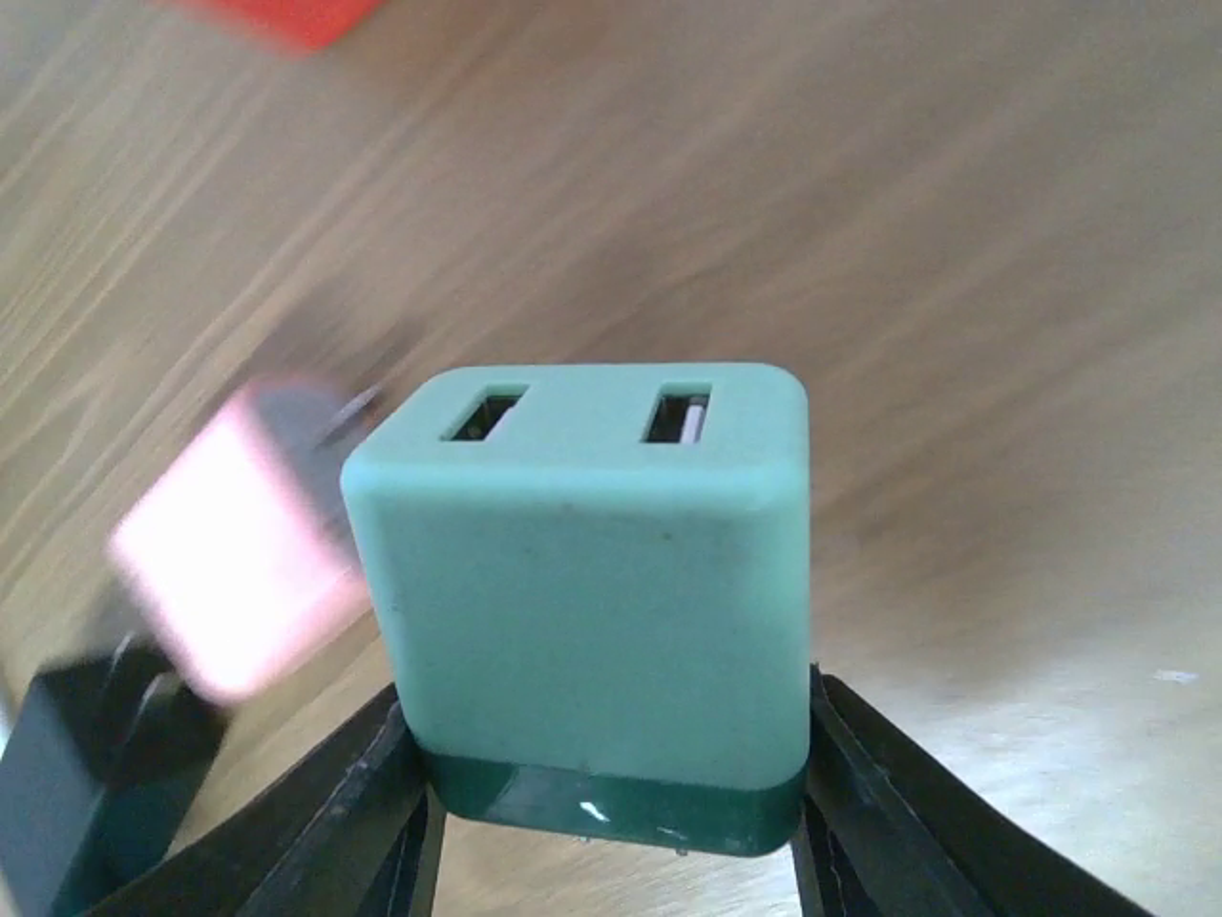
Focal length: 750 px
Query: Which border of the frame, right or left, lies furthest from the pink adapter?
(a) left
(b) right
Result: b
Query: Sweeping across the image from its left edge, which of the mint-green USB charger or the pink adapter would the gripper draw level with first?
(a) the mint-green USB charger
(b) the pink adapter
Result: b
Query: Would a camera move just long enough to touch the pink adapter be too short to touch the mint-green USB charger?
(a) yes
(b) no
Result: b
Query: If someone wrongly assumed the mint-green USB charger and the pink adapter were equally far from the camera, would they underestimate or overestimate how big the pink adapter is compared with the mint-green USB charger?
(a) overestimate
(b) underestimate
Result: b
